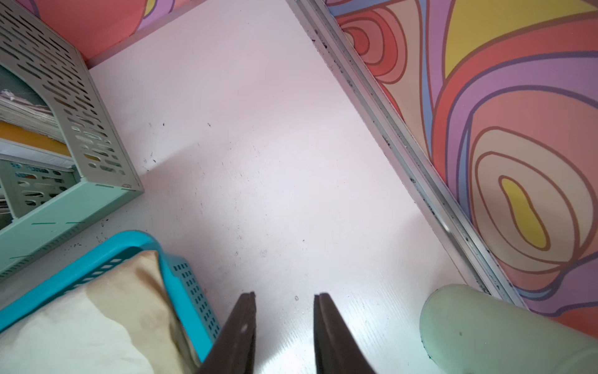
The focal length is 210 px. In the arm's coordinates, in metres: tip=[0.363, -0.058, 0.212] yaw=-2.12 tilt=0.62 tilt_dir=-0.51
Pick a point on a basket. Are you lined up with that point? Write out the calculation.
Basket: at (129, 241)
Where the gripper would land if lowered straight down: (296, 250)
Error right in the image ≈ -0.159 m
Error up in the image ≈ 0.017 m
Image right, in the arm's axes = (cos(yaw), sin(yaw)) = (cos(-2.12), sin(-2.12)) = (-0.522, -0.853)
Image up, in the arm's axes = (-sin(yaw), cos(yaw)) = (0.853, -0.522)
Move = error right × image right + error up × image up = -0.159 × (-0.522, -0.853) + 0.017 × (0.853, -0.522) = (0.097, 0.127) m
Target = tip + move = (0.363, -0.058) + (0.097, 0.127) = (0.460, 0.069) m
Length of the move = √(0.097² + 0.127²) = 0.160 m
Lined up (within 0.02 m)? 0.160 ≥ 0.02, so no
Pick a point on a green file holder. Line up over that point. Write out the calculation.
Green file holder: at (81, 200)
Where the gripper would land if lowered straight down: (296, 250)
Error right in the image ≈ -0.258 m
Error up in the image ≈ 0.057 m
Image right, in the arm's axes = (cos(yaw), sin(yaw)) = (cos(-2.12), sin(-2.12)) = (-0.522, -0.853)
Image up, in the arm's axes = (-sin(yaw), cos(yaw)) = (0.853, -0.522)
Move = error right × image right + error up × image up = -0.258 × (-0.522, -0.853) + 0.057 × (0.853, -0.522) = (0.183, 0.190) m
Target = tip + move = (0.363, -0.058) + (0.183, 0.190) = (0.546, 0.132) m
Length of the move = √(0.183² + 0.190²) = 0.264 m
Lined up before the move (within 0.02 m)? 0.264 ≥ 0.02, so no
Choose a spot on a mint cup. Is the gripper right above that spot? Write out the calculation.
Mint cup: at (486, 330)
Where the gripper would land if lowered straight down: (296, 250)
Error right in the image ≈ 0.186 m
Error up in the image ≈ -0.059 m
Image right, in the arm's axes = (cos(yaw), sin(yaw)) = (cos(-2.12), sin(-2.12)) = (-0.522, -0.853)
Image up, in the arm's axes = (-sin(yaw), cos(yaw)) = (0.853, -0.522)
Move = error right × image right + error up × image up = 0.186 × (-0.522, -0.853) + (-0.059) × (0.853, -0.522) = (-0.147, -0.128) m
Target = tip + move = (0.363, -0.058) + (-0.147, -0.128) = (0.216, -0.186) m
Length of the move = √((-0.147)² + (-0.128)²) = 0.195 m
Lined up (within 0.02 m)? 0.195 ≥ 0.02, so no
